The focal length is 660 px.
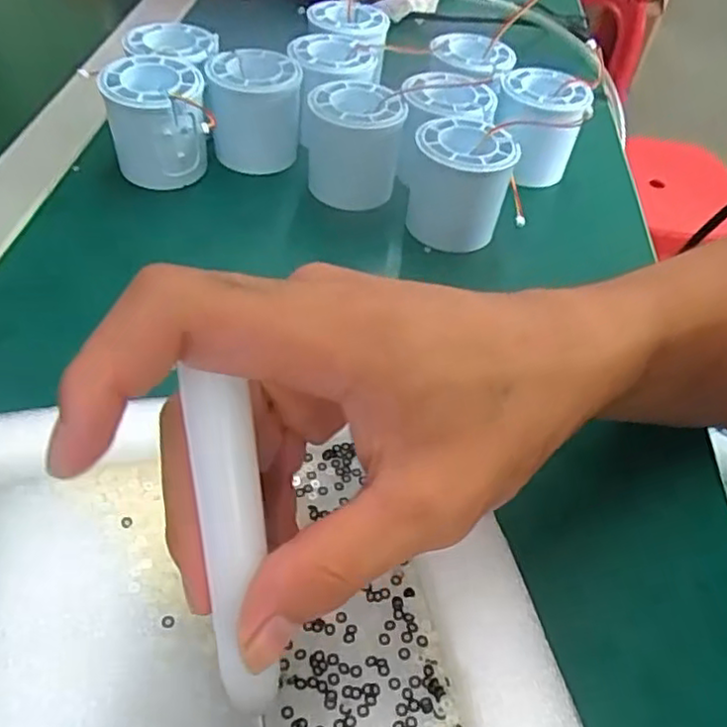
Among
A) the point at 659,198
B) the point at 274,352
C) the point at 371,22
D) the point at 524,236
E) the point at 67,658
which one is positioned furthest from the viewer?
the point at 659,198

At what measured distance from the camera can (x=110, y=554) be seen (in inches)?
8.53

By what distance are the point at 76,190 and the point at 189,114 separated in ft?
0.264

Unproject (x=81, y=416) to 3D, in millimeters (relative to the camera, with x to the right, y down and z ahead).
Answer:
(-58, 11, 136)

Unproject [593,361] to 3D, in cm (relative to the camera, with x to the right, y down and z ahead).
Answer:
(6.3, 0.0, 18.4)

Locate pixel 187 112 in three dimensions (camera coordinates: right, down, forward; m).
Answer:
(-0.094, -0.134, 0.368)

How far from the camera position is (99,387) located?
13.6 cm

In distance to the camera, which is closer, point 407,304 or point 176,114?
point 407,304

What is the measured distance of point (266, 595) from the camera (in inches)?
5.96

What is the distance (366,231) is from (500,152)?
8.4 cm

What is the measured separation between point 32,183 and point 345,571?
1.095 ft

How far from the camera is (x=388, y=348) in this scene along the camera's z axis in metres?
0.150

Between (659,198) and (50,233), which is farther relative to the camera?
(659,198)

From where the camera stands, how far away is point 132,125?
36.7 cm

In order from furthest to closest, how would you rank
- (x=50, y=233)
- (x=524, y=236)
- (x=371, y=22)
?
(x=371, y=22) → (x=524, y=236) → (x=50, y=233)

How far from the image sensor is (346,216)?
39.9cm

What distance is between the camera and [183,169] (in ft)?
1.291

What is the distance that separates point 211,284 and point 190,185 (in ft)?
0.932

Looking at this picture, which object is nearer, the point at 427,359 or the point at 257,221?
the point at 427,359

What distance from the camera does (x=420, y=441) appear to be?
15.7 centimetres

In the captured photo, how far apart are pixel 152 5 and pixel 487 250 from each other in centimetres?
43.1

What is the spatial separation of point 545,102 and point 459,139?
0.079 metres

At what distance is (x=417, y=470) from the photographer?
156 mm
